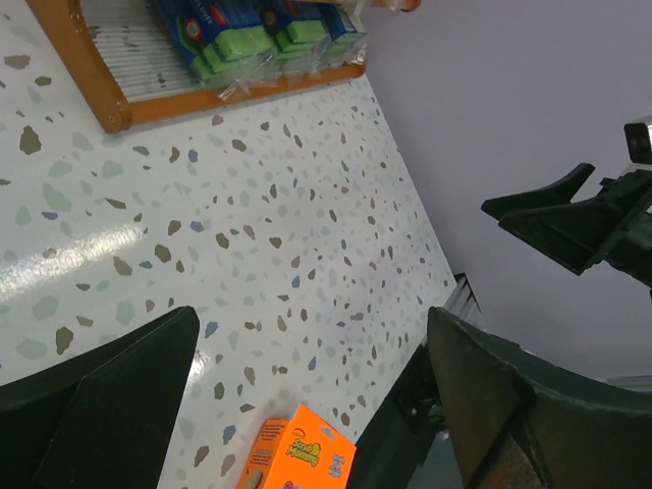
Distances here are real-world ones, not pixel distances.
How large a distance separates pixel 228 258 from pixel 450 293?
1.753 ft

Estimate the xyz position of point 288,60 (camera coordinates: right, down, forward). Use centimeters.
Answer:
(-5.8, -24.8, 52.4)

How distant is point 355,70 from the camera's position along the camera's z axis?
0.701 meters

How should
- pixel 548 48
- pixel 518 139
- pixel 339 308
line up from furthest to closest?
pixel 518 139 > pixel 548 48 > pixel 339 308

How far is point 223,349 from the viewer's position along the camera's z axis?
403 millimetres

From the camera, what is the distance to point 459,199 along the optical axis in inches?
32.15

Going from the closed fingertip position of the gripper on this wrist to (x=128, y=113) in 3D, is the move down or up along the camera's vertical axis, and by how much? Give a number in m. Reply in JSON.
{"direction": "up", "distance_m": 0.144}

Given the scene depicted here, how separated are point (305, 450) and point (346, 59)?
1.922 ft

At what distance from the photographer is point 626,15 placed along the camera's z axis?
0.579 metres

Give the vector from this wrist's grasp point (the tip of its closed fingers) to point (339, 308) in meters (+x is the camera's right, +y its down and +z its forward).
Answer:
(0.018, 0.059, 0.404)

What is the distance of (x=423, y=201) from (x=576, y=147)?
0.293m

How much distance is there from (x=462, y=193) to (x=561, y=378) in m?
0.774

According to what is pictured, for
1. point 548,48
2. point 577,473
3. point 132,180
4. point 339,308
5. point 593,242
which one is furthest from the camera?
point 548,48

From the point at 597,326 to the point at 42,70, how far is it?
3.108 feet

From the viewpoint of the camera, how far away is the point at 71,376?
0.082 metres

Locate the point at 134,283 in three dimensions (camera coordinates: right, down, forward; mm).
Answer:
(-177, 32, 354)

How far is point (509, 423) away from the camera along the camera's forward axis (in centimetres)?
8.2

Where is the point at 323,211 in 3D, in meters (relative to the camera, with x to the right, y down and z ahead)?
(-0.013, -0.053, 0.580)

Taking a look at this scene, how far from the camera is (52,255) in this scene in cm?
31.2

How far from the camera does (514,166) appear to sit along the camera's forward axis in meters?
0.739

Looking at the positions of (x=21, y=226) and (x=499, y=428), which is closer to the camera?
(x=499, y=428)

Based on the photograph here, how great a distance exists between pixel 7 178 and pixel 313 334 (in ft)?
1.123

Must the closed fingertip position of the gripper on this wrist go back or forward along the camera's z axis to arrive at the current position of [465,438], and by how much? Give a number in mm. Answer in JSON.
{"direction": "back", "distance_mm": 41}

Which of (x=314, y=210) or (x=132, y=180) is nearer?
(x=132, y=180)

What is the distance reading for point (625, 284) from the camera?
28.65 inches

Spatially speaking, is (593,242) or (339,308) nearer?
(593,242)

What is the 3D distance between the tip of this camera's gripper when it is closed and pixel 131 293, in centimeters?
26.4
